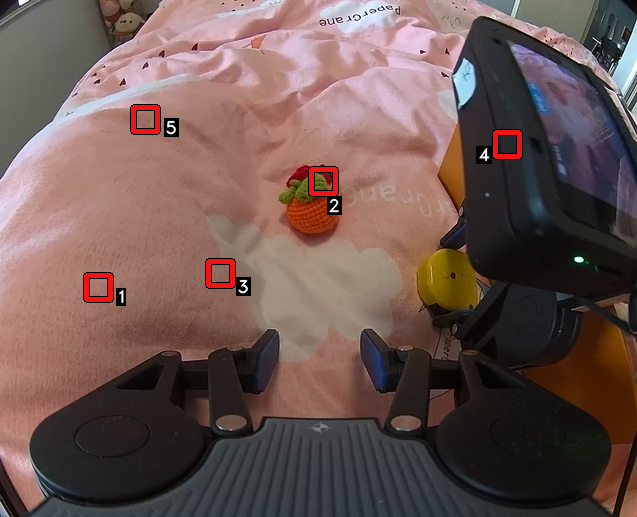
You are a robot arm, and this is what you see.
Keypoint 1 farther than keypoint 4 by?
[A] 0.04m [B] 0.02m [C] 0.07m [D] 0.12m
A
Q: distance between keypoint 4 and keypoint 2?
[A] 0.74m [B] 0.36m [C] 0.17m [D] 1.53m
C
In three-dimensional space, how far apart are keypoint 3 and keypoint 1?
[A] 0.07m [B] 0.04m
A
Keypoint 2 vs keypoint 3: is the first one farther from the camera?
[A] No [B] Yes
B
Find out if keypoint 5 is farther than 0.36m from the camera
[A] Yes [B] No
B
